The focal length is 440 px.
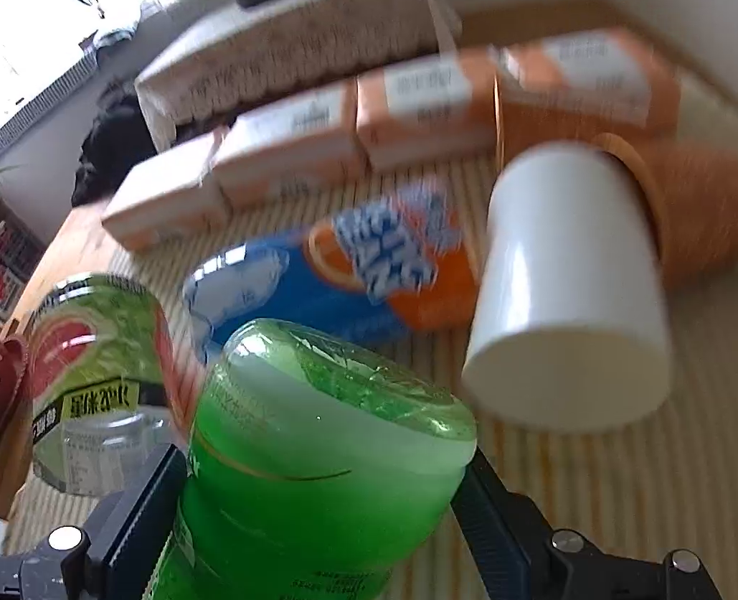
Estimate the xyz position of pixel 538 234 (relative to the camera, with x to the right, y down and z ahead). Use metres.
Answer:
(0.057, -0.023, 0.141)

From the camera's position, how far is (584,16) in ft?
3.65

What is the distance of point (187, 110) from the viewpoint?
37.88 inches

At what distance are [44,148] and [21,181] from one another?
0.32 metres

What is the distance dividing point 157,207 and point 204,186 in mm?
47

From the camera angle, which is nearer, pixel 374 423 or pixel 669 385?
pixel 374 423

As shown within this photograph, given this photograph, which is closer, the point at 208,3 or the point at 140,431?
the point at 140,431

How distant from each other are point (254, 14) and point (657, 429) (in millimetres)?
1067

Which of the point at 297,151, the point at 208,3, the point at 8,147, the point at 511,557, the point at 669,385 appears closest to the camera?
the point at 511,557

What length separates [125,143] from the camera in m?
1.14

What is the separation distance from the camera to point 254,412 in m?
0.08

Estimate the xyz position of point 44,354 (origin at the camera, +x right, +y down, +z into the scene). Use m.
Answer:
(-0.154, 0.024, 0.169)

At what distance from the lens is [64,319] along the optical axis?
0.18 meters

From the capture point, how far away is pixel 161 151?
990 millimetres

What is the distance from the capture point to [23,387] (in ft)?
1.08

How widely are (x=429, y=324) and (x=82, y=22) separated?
9.035ft

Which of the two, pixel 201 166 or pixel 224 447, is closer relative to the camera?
pixel 224 447

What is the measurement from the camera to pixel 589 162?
156mm

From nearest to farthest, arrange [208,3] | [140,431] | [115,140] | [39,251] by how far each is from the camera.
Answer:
[140,431] < [115,140] < [208,3] < [39,251]

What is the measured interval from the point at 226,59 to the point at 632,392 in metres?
1.02

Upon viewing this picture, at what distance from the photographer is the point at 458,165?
0.942 ft

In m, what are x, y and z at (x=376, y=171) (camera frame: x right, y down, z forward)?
(0.006, -0.091, 0.307)

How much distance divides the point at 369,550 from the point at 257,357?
0.149 feet
